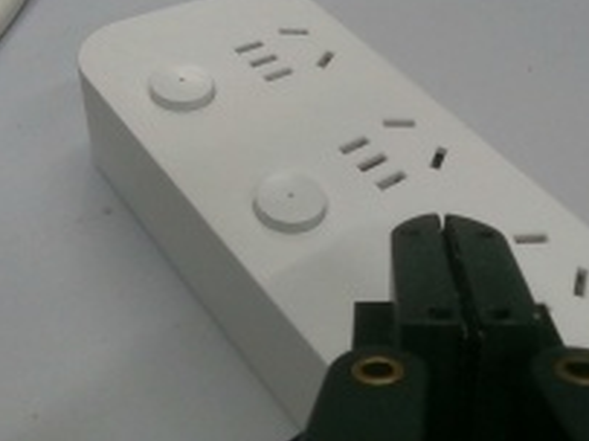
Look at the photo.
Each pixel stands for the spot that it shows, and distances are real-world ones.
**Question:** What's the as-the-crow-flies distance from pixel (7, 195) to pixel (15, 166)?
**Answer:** 10 millimeters.

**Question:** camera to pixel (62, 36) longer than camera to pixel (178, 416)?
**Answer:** Yes.

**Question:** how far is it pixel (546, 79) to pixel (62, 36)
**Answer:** 160 millimeters.

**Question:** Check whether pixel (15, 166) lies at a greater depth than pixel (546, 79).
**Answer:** No.

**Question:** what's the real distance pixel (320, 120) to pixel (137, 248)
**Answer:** 54 millimeters.

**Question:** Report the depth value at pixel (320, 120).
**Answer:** 145 millimeters.

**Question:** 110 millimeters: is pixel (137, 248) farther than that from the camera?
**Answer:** Yes.

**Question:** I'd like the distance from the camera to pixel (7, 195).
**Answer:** 165 millimeters.

